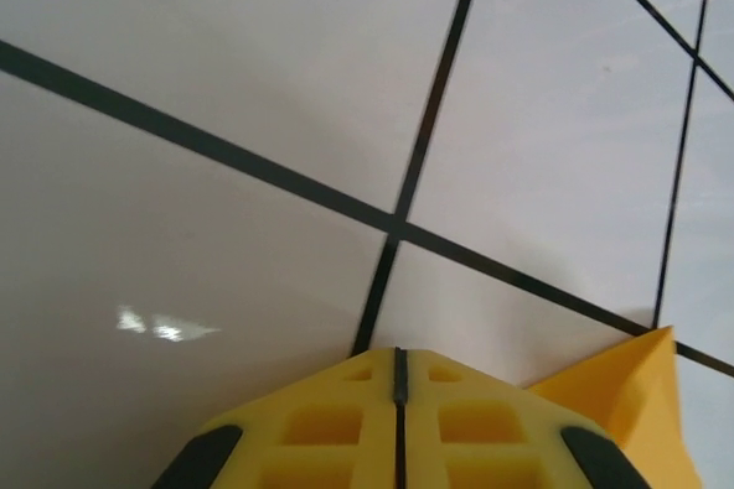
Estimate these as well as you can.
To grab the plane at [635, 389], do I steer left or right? Right.
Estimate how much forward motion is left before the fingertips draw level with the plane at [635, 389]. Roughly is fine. 0.02 metres.
